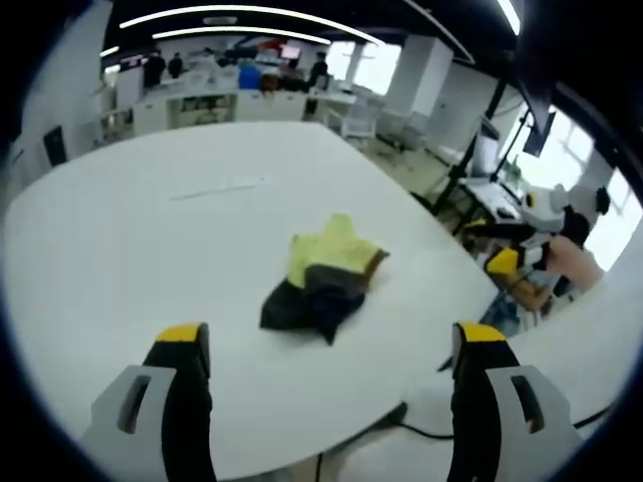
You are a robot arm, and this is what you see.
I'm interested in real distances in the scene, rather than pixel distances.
Prompt: I want to know how far the spot at <211, 89> is from the spot at <152, 252>. Answer in a sentence.
Response: They're about 7.2 feet apart.

Prompt: i need the depth for the spot at <316, 243>
Answer in a sentence.
Response: The camera is 1.4 feet from the spot at <316, 243>.

Prompt: What's the depth of the spot at <152, 252> in this frame? Answer in a sentence.
Response: The spot at <152, 252> sits about 1.0 feet away.

Prompt: How far away from the viewer does the spot at <418, 81> sit? Answer in a sentence.
Response: Its depth is about 9.7 feet.

Prompt: For this image, determine the depth of the spot at <375, 379>. Tell me briefly.
Response: Looks like 0.9 feet.

Prompt: From this vantage point, how far off is the spot at <385, 116>? Answer in a sentence.
Response: I'd estimate 10.0 feet.

